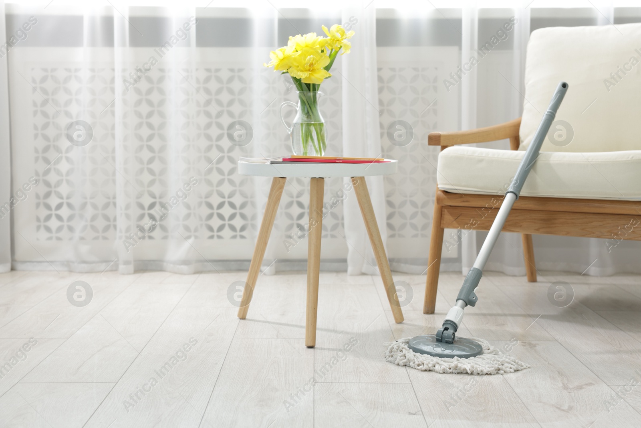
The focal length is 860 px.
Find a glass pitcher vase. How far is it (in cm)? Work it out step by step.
Location: (306, 125)
Opposite edges: (303, 91), (309, 155)
Size in the image = sqrt((309 - 303)^2 + (155 - 91)^2) = 64 px
True size: about 17.4 cm
Depth = focal length * true size / size in the image = 860 * 17.4 / 64 = 233.8 cm
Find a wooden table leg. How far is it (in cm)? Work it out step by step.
Location: (314, 258)
Opposite edges: (310, 346), (318, 178)
Size in the image = sqrt((318 - 310)^2 + (346 - 178)^2) = 168 px
True size: about 43.2 cm
Depth = focal length * true size / size in the image = 860 * 43.2 / 168 = 221.1 cm
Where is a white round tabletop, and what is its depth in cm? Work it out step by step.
Location: (318, 169)
Opposite edges: (238, 169), (397, 168)
Size in the image = sqrt((397 - 238)^2 + (169 - 168)^2) = 159 px
True size: about 40.9 cm
Depth = focal length * true size / size in the image = 860 * 40.9 / 159 = 221.2 cm
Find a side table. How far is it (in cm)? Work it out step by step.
Location: (317, 227)
Opposite edges: (315, 345), (319, 163)
Size in the image = sqrt((319 - 315)^2 + (345 - 163)^2) = 182 px
True size: about 47.5 cm
Depth = focal length * true size / size in the image = 860 * 47.5 / 182 = 224.5 cm
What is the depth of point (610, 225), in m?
2.29
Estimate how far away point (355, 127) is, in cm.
301.5
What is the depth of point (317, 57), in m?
2.23
